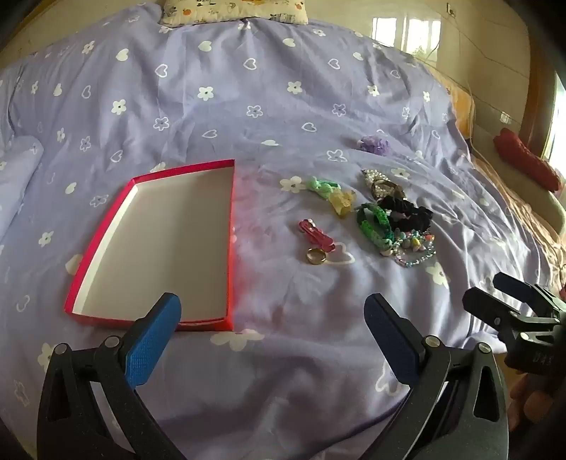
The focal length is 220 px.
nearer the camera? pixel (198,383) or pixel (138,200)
pixel (198,383)

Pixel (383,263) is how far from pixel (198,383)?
approximately 229 mm

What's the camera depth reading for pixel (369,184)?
approximately 352 mm

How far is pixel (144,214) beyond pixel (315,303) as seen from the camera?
approximately 112 mm

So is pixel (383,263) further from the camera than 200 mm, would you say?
yes

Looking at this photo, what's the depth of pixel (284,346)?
approximately 147 mm

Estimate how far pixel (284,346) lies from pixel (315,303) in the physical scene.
approximately 65 mm

